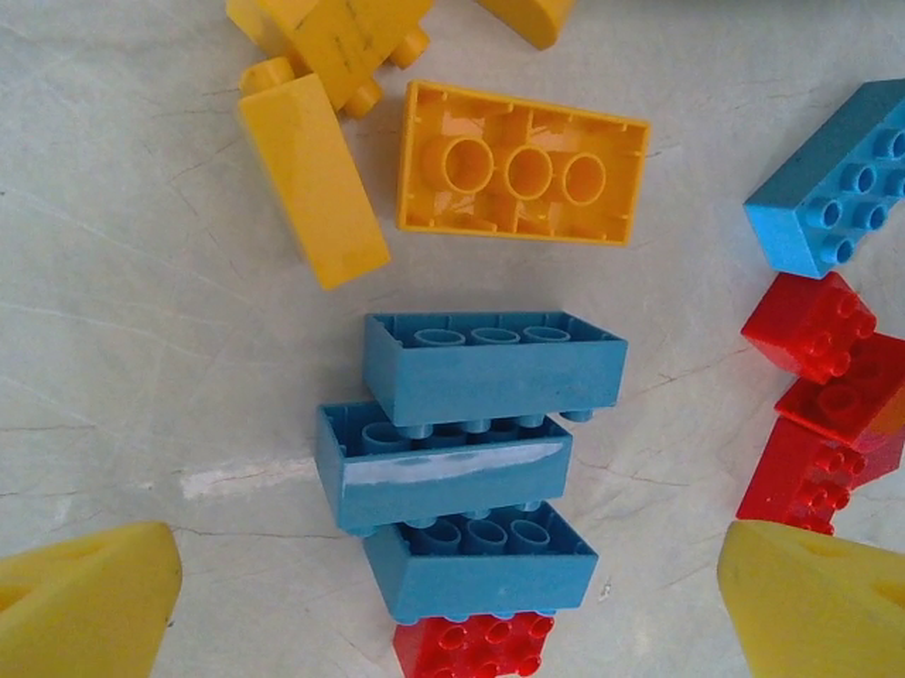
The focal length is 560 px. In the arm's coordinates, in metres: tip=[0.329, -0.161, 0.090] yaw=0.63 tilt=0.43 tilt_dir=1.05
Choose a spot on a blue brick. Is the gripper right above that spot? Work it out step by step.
Blue brick: at (431, 373)
Going straight down, the gripper lands at: (367, 430)
Error right in the picture ~ 0.013 m
Error up in the picture ~ 0.016 m
Picture right, in the arm's axes = (cos(yaw), sin(yaw)) = (cos(0.63), sin(0.63)) = (0.808, 0.589)
Picture up, in the arm's axes = (-sin(yaw), cos(yaw)) = (-0.589, 0.808)
Move = error right * picture right + error up * picture up = 0.013 * (0.808, 0.589) + 0.016 * (-0.589, 0.808) = (0.001, 0.021) m
Target = tip + move = (0.329, -0.161) + (0.001, 0.021) = (0.330, -0.140) m
Length of the move = sqrt(0.001**2 + 0.021**2) = 0.021 m
Lined up (within 0.02 m)? 0.021 >= 0.02, so no
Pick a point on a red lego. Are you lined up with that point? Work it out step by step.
Red lego: at (806, 324)
Going straight down, the gripper lands at: (367, 430)
Error right in the picture ~ 0.154 m
Error up in the picture ~ 0.010 m
Picture right, in the arm's axes = (cos(yaw), sin(yaw)) = (cos(0.63), sin(0.63)) = (0.808, 0.589)
Picture up, in the arm's axes = (-sin(yaw), cos(yaw)) = (-0.589, 0.808)
Move = error right * picture right + error up * picture up = 0.154 * (0.808, 0.589) + 0.010 * (-0.589, 0.808) = (0.119, 0.099) m
Target = tip + move = (0.329, -0.161) + (0.119, 0.099) = (0.448, -0.062) m
Length of the move = sqrt(0.119**2 + 0.099**2) = 0.155 m
Lined up (within 0.02 m)? 0.155 >= 0.02, so no
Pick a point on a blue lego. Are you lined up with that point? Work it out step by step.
Blue lego: at (835, 191)
Going straight down, the gripper lands at: (367, 430)
Error right in the picture ~ 0.154 m
Error up in the picture ~ 0.055 m
Picture right, in the arm's axes = (cos(yaw), sin(yaw)) = (cos(0.63), sin(0.63)) = (0.808, 0.589)
Picture up, in the arm's axes = (-sin(yaw), cos(yaw)) = (-0.589, 0.808)
Move = error right * picture right + error up * picture up = 0.154 * (0.808, 0.589) + 0.055 * (-0.589, 0.808) = (0.092, 0.135) m
Target = tip + move = (0.329, -0.161) + (0.092, 0.135) = (0.421, -0.026) m
Length of the move = sqrt(0.092**2 + 0.135**2) = 0.163 m
Lined up (within 0.02 m)? 0.163 >= 0.02, so no
